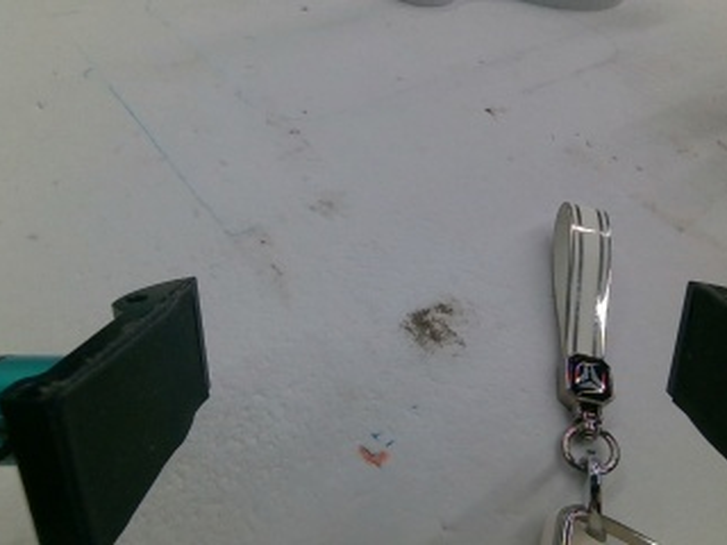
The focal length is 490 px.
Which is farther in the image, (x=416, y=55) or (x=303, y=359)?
(x=416, y=55)

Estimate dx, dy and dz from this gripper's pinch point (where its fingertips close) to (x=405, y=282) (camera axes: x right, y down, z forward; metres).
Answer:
(0.001, -0.003, 0.084)

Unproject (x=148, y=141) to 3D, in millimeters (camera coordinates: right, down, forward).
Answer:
(-101, -61, 236)

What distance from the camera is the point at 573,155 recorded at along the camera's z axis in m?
0.264

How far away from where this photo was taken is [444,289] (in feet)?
0.645

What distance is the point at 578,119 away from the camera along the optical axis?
0.951ft

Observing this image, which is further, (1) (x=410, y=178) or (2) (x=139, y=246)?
(1) (x=410, y=178)

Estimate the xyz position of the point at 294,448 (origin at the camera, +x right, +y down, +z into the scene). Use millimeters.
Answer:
(-21, 54, 152)

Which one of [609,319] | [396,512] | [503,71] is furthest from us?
[503,71]

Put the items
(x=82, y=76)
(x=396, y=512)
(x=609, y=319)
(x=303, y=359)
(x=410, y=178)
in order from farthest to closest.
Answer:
(x=82, y=76)
(x=410, y=178)
(x=609, y=319)
(x=303, y=359)
(x=396, y=512)

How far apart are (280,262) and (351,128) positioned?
9.8 centimetres

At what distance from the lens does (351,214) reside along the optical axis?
218 mm

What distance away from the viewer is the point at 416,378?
17.1cm

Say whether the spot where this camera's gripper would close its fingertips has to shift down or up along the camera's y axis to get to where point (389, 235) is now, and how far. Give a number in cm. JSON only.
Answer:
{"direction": "up", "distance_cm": 2.4}

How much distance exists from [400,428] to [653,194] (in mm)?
191

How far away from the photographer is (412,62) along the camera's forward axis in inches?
12.20

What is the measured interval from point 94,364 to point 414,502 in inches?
4.34

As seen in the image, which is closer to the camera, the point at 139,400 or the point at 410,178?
the point at 139,400

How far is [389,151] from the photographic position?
250 millimetres

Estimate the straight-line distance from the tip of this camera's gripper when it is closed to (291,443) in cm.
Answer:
7.1

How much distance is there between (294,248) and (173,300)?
12.0cm

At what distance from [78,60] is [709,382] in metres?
0.317

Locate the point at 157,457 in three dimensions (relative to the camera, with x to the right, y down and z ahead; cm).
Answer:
(-3.1, 2.8, 7.7)

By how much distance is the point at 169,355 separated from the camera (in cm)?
8.1

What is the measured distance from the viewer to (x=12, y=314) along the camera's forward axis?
0.172 metres

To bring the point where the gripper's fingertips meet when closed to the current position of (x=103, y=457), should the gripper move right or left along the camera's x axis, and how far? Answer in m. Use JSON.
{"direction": "left", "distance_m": 0.048}

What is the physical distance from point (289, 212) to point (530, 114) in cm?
16.3
